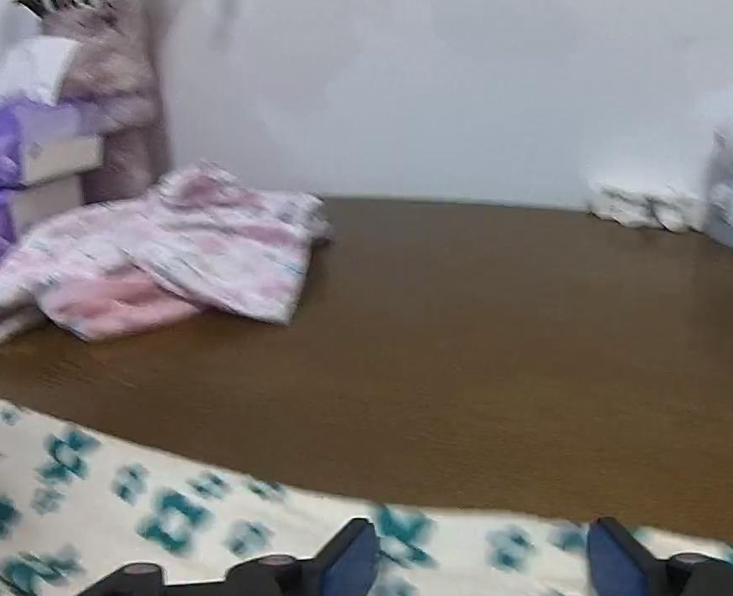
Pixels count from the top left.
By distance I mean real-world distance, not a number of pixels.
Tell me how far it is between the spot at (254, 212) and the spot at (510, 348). 8.4 inches.
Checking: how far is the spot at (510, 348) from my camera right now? 13.1 inches.
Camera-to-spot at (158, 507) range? 8.3 inches.
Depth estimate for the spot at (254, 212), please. 17.4 inches.
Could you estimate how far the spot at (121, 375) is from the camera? 13.2 inches.
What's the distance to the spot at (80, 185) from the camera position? 24.1 inches.
